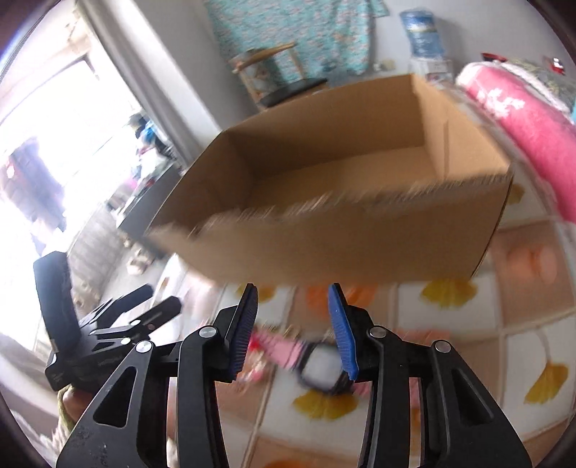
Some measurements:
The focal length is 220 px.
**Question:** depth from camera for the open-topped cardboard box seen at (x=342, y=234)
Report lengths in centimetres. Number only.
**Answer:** 13.5

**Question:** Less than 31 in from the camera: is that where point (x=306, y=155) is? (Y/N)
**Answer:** Y

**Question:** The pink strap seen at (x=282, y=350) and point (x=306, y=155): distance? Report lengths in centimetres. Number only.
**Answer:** 27.1

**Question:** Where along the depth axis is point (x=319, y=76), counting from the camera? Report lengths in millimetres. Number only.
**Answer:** 1415

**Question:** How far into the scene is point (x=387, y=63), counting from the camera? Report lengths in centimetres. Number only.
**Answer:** 117.0

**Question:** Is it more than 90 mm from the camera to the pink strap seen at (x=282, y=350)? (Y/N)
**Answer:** Y

